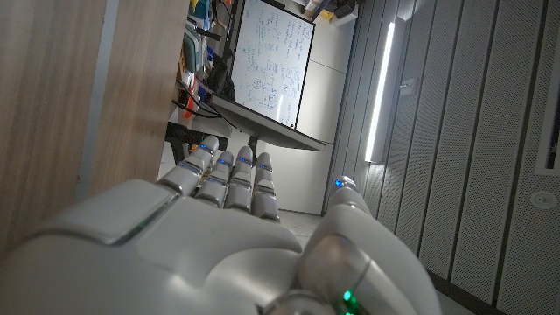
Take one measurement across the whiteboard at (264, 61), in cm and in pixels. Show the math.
Actual span ≈ 76.3 cm
Endpoints: (234, 55), (305, 69)
Span in the image = √((305 − 234)² + (69 − 55)²) = 72 px
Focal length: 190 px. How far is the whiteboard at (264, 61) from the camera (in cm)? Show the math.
Depth = focal length × actual span / span in the image = 190 × 76.3 / 72 = 201.3 cm
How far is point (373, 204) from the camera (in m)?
1.773
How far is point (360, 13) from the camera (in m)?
2.484
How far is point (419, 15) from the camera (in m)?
1.687
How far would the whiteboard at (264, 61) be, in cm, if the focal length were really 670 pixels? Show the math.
Depth = focal length × actual span / span in the image = 670 × 76.3 / 72 = 710.0 cm
